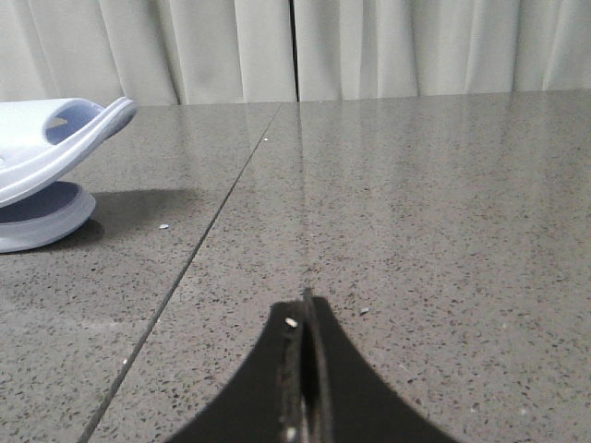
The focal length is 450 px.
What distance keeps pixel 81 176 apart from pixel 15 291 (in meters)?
0.208

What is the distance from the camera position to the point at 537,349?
21.8 centimetres

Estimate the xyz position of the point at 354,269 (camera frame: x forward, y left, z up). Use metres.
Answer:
(0.288, -0.039, -0.038)

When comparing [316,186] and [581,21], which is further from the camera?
[581,21]

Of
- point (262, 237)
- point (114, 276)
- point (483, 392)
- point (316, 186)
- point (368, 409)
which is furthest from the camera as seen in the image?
point (316, 186)

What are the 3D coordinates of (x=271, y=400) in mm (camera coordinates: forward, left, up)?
(71, 3, -30)

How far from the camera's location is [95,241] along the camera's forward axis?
0.349m

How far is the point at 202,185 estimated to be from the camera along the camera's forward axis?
43.3 cm

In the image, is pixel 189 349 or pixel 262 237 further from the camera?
pixel 262 237

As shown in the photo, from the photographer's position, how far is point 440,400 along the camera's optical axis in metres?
0.196

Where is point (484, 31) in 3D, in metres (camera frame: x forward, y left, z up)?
(0.657, -0.275, 0.257)

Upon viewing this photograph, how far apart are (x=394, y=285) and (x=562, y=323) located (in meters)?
0.087

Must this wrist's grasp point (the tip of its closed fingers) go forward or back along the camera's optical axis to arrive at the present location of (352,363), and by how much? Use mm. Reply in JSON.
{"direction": "back", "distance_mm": 34}

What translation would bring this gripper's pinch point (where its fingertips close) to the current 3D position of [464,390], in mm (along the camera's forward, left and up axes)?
(83, -72, -46)

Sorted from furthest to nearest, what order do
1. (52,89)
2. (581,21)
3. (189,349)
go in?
(52,89), (581,21), (189,349)

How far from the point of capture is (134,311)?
26.7 centimetres

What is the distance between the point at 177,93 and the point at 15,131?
0.478 m

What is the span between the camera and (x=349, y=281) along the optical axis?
0.278 metres

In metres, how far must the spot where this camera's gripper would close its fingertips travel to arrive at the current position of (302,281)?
0.165

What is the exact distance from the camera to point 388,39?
677 mm

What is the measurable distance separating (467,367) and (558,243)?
140mm

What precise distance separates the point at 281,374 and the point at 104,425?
0.506ft

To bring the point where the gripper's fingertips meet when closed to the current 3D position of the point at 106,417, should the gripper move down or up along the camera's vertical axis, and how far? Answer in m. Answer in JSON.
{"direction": "down", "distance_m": 0.058}

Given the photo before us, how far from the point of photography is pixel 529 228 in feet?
1.056

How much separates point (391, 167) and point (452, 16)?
0.354 meters

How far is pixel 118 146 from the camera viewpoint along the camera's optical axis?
570mm

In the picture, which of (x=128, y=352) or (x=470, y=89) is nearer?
(x=128, y=352)
